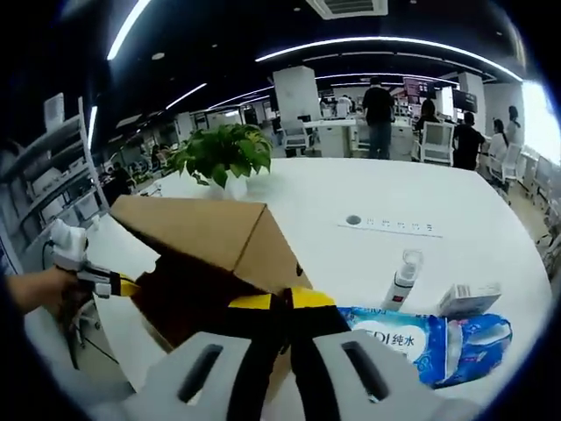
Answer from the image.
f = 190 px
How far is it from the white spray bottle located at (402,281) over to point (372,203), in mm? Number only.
361
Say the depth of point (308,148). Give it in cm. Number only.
329.3
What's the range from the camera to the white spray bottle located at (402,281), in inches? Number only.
7.1
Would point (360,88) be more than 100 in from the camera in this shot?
yes
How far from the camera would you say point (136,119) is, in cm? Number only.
440.7
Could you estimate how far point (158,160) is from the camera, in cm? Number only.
498.6
